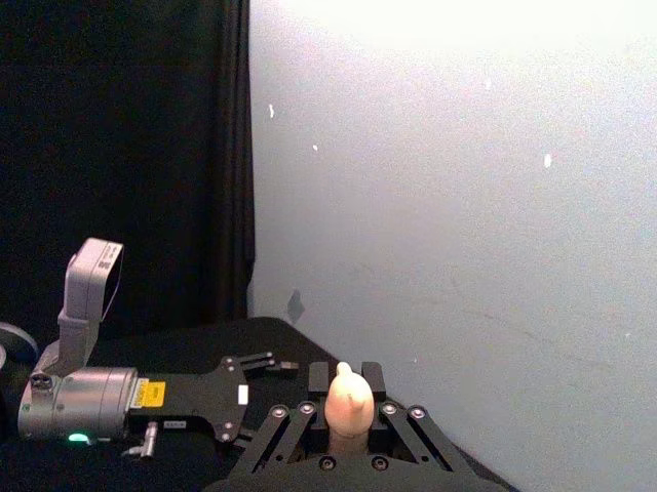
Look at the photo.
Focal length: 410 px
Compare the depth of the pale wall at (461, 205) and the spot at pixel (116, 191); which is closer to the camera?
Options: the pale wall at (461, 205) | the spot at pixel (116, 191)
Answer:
the pale wall at (461, 205)
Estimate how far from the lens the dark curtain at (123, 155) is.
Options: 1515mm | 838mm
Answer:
838mm
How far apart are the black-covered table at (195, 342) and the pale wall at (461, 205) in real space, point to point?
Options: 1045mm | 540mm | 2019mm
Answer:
540mm
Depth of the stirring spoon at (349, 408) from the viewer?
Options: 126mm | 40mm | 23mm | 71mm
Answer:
126mm
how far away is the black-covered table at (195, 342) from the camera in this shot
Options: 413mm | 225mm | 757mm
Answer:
757mm
